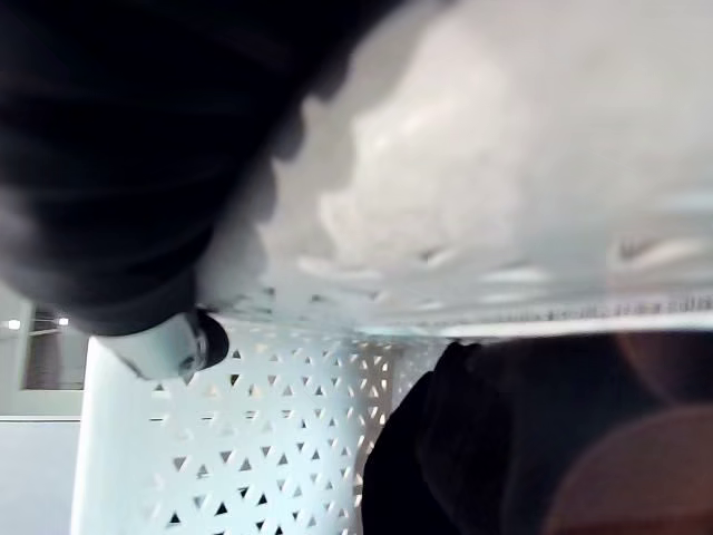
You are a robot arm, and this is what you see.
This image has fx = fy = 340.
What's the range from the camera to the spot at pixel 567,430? 8.3 cm
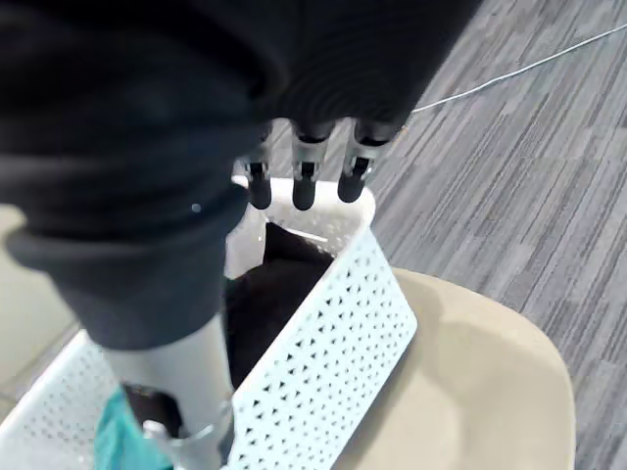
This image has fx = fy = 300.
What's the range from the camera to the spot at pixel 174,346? 6.0 cm
